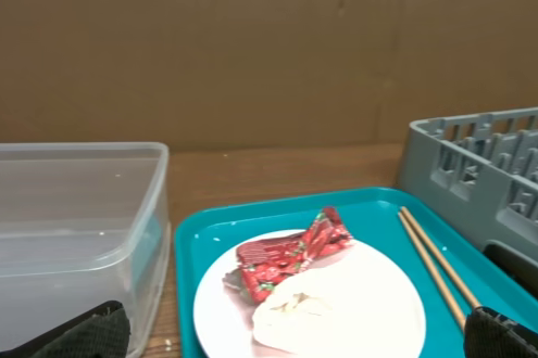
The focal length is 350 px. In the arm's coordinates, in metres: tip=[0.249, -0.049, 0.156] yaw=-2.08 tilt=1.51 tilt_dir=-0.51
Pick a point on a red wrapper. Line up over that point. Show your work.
Red wrapper: at (272, 258)
Spot straight below the gripper: below the picture
Offset right in the picture ≈ -0.014 m
Offset up in the picture ≈ 0.175 m
Picture right, in the arm's axes = (cos(yaw), sin(yaw)) = (cos(-2.08), sin(-2.08)) = (-0.487, -0.873)
Picture up, in the arm's axes = (-sin(yaw), cos(yaw)) = (0.873, -0.487)
Move = offset right * picture right + offset up * picture up = -0.014 * (-0.487, -0.873) + 0.175 * (0.873, -0.487) = (0.160, -0.073) m
New position = tip + move = (0.249, -0.049) + (0.160, -0.073) = (0.409, -0.122) m
Distance to move = sqrt(0.160^2 + (-0.073)^2) = 0.176 m
Lined up before moving (within 0.02 m)? 0.176 >= 0.02, so no
